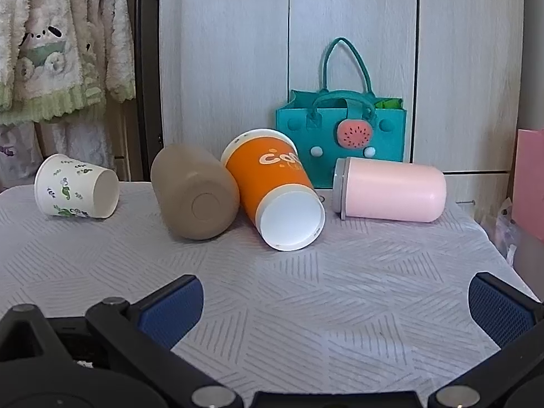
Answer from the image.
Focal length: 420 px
Suppose the white printed paper cup near (68, 186) slid a tiny bit left within the picture. Would its on-screen distance from the orange paper cup near (278, 196) grow?
yes
To push the pink cup near (367, 189) aside, should the gripper travel along the right or left part of the frame?
right
Would pulling the orange paper cup near (278, 196) toward the white printed paper cup near (68, 186) mean dragging it to the right in the image?
no
